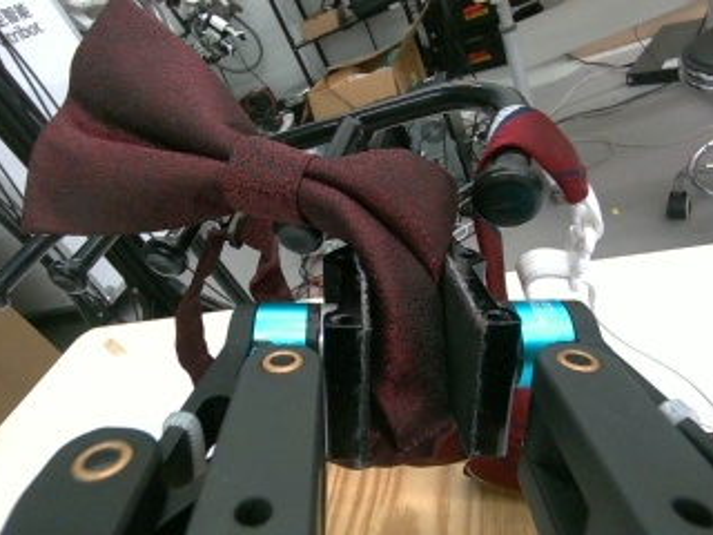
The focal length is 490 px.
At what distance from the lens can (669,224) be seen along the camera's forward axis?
47.55 inches

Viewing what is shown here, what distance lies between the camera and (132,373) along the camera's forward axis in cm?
44.3

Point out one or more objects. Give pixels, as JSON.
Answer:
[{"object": "dark red bow tie", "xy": [246, 186]}]

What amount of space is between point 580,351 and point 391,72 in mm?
2185

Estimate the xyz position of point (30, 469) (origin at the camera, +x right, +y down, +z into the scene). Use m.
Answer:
(-0.275, 0.170, 0.401)

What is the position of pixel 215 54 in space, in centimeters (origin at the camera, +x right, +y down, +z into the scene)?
(-73.1, -109.8, 247.7)

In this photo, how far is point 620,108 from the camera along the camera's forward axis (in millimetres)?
1714

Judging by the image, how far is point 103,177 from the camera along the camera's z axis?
9.7 cm

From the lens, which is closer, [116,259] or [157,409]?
[157,409]

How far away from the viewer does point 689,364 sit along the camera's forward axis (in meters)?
0.243

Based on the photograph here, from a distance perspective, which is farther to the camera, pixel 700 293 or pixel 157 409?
pixel 157 409

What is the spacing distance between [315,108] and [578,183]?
8.200 feet

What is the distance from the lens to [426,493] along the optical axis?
0.776ft

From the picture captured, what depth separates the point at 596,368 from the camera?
0.216 feet

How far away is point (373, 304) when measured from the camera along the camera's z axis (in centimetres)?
8.6

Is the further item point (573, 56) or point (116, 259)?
point (573, 56)

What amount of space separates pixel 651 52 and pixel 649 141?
1.873 feet

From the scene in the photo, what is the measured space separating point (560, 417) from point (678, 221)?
137.8cm
